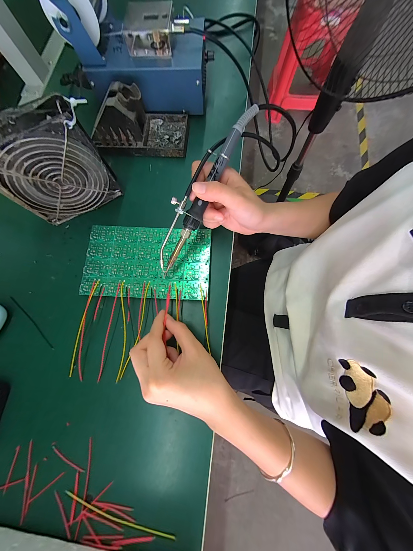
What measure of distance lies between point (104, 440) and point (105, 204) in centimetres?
32.4

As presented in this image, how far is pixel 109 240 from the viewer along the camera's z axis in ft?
0.89

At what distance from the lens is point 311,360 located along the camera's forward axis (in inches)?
10.76

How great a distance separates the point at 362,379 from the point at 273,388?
181 mm

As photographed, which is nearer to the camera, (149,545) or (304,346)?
(149,545)

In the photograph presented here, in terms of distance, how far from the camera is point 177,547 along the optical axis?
0.652ft

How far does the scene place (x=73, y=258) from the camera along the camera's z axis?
0.28 metres

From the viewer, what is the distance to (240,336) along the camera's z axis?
1.227 feet

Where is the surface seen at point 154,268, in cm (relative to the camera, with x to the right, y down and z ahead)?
(-7.2, -1.0, 25.9)

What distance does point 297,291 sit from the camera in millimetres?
320

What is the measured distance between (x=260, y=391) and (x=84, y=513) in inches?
10.95

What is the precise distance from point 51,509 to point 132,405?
0.412 ft

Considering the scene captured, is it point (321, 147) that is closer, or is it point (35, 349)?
point (35, 349)

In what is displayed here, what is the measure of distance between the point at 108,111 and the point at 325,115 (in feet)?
1.88

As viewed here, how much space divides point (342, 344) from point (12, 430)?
1.320 feet

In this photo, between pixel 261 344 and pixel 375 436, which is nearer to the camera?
pixel 375 436

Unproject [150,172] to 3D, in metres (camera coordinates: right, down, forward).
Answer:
(-0.094, -0.174, 0.315)

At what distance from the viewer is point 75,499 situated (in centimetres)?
20.8

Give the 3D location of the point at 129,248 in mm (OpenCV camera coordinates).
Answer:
(-109, -38, 267)

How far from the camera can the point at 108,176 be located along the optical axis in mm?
264

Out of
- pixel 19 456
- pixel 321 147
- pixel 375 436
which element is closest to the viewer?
pixel 375 436

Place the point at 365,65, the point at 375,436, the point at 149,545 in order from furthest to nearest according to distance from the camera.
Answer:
the point at 365,65 > the point at 149,545 > the point at 375,436

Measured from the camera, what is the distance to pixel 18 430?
22.9 centimetres
